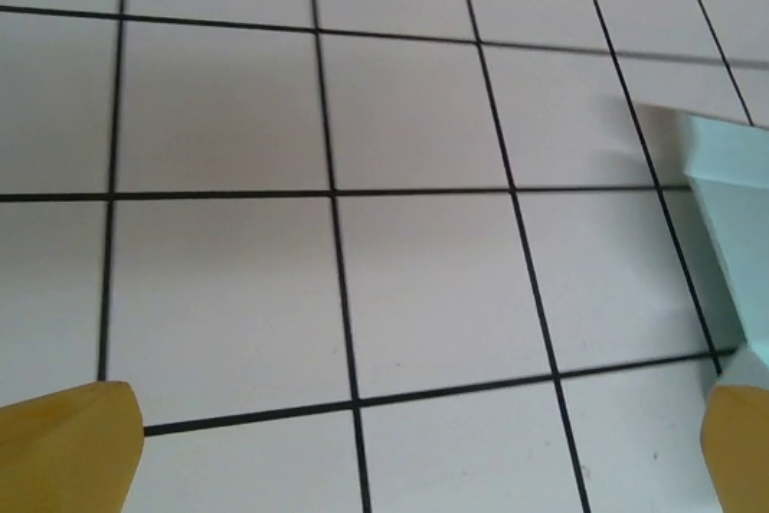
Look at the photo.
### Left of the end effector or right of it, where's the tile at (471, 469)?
right

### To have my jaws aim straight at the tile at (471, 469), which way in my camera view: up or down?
down

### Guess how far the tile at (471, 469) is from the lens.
24.9 centimeters

